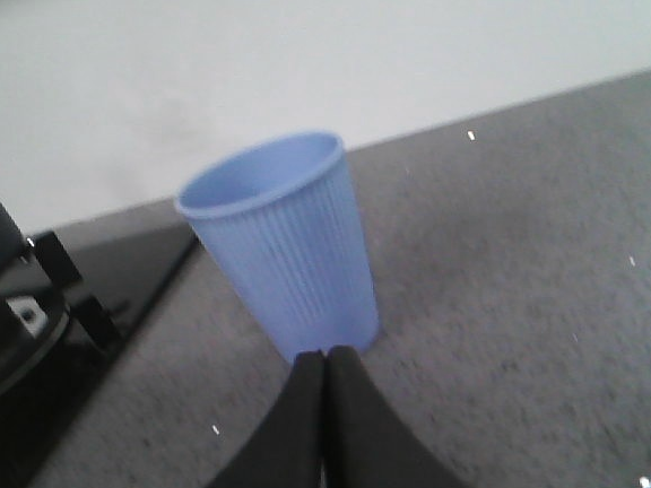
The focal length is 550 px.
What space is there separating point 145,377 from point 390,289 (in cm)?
15.3

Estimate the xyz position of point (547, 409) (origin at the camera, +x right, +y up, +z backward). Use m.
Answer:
(0.089, -0.066, -0.222)

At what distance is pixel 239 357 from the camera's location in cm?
31.7

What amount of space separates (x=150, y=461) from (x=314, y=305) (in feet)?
0.367

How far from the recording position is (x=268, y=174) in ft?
0.922

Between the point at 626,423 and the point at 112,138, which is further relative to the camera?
the point at 112,138

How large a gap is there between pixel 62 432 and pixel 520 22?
0.480 m

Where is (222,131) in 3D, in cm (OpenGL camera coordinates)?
(-10.8, 11.8, -58.0)

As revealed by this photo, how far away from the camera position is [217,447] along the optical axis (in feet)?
0.854

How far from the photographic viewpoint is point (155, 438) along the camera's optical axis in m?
0.279

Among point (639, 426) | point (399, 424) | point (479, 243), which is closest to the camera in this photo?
point (399, 424)

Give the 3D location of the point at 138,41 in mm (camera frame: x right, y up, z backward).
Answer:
(-182, 197, -541)

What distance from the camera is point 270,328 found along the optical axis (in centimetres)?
27.0

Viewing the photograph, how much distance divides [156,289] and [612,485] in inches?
12.71

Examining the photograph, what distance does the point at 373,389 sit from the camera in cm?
9.4

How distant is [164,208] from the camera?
1.914 ft

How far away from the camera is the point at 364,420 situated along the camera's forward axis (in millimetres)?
84

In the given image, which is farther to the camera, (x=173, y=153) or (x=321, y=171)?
(x=173, y=153)

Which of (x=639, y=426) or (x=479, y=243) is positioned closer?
(x=639, y=426)

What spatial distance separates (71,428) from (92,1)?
15.95 inches

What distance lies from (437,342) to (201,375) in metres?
0.133

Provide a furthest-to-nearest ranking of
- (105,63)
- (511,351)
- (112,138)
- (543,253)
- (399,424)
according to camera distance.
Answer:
(112,138)
(105,63)
(543,253)
(511,351)
(399,424)

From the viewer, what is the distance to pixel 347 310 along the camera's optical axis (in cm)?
24.7
